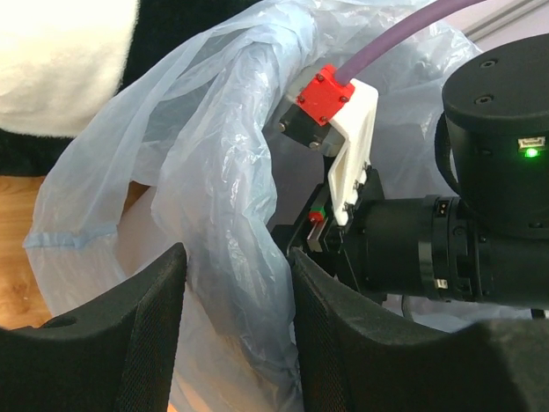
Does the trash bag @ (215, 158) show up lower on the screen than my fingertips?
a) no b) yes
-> a) no
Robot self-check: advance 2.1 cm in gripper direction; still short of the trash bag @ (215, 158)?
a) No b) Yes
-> a) No
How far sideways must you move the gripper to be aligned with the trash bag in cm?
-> Left: 0.7 cm
